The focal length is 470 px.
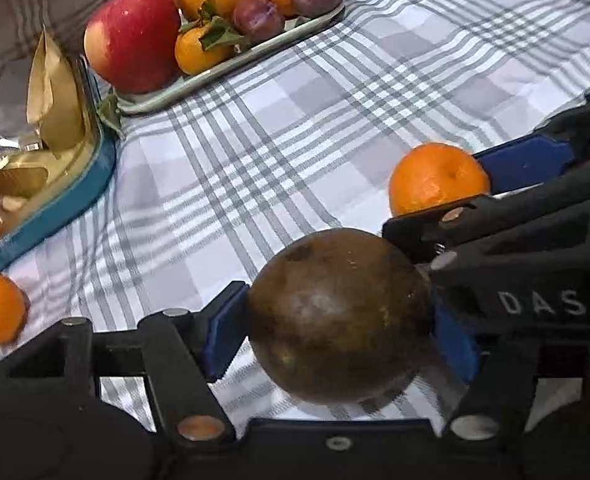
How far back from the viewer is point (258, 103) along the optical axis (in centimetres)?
28.7

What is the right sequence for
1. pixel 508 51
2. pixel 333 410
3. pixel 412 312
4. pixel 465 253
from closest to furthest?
pixel 465 253 < pixel 412 312 < pixel 333 410 < pixel 508 51

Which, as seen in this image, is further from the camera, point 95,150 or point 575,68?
point 95,150

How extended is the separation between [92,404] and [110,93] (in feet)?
1.041

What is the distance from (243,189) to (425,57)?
0.141 meters

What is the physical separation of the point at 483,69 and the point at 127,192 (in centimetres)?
22.6

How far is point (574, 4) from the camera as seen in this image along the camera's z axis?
0.863 ft

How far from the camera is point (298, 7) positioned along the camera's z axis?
0.301m

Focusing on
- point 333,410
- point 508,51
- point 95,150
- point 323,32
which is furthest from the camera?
point 323,32

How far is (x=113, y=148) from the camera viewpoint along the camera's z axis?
0.292 m

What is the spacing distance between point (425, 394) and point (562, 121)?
11.3cm

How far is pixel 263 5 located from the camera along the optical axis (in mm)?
292

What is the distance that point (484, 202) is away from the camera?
123mm

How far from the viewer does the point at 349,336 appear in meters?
0.122

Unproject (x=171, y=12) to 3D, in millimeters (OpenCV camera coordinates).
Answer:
(-92, -158, 294)

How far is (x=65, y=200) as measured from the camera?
10.39 inches

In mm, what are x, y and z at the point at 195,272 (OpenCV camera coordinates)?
(-50, 16, 228)

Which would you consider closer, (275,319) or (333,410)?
(275,319)

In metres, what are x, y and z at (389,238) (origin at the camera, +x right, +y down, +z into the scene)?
(0.034, 0.000, 0.168)

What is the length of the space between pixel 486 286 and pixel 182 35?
280 millimetres

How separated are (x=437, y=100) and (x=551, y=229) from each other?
183 mm

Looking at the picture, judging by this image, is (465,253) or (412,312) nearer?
(465,253)

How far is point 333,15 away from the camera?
310 millimetres
